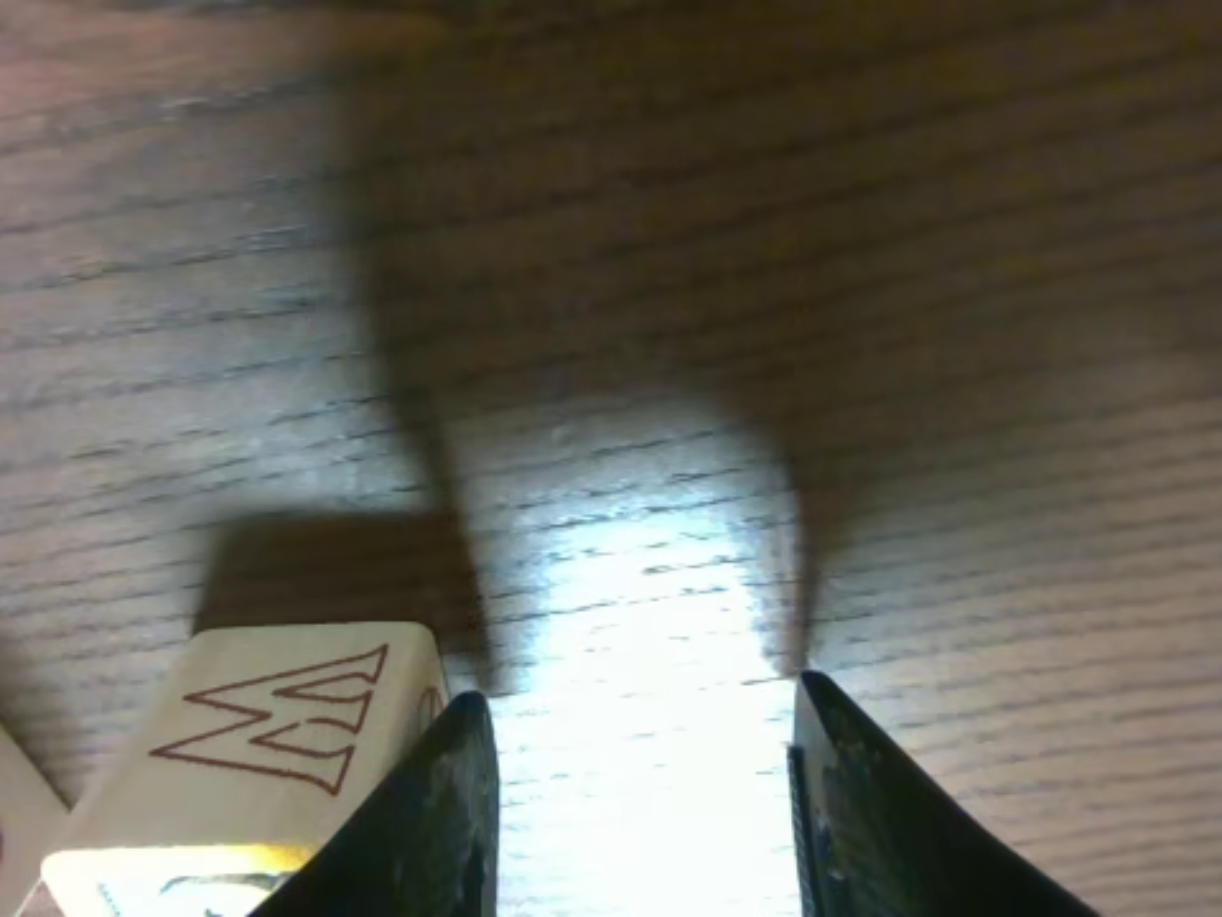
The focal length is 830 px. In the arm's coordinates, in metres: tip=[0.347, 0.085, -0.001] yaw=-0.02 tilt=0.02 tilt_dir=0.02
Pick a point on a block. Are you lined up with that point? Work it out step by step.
Block: pixel (294, 709)
Where the gripper would land: (620, 698)
Error right in the picture: about -0.035 m
Error up in the picture: about 0.010 m
Picture right, in the arm's axes = (cos(yaw), sin(yaw)) = (cos(-0.02), sin(-0.02)) = (1.000, -0.020)
Picture up, in the arm's axes = (-sin(yaw), cos(yaw)) = (0.020, 1.000)
Move = error right * picture right + error up * picture up = -0.035 * (1.000, -0.020) + 0.010 * (0.020, 1.000) = (-0.035, 0.011) m
Goal = tip + move = (0.347, 0.085) + (-0.035, 0.011) = (0.312, 0.096) m
Distance to move = sqrt((-0.035)^2 + 0.011^2) = 0.037 m
Lined up (within 0.02 m)? 0.037 >= 0.02, so no
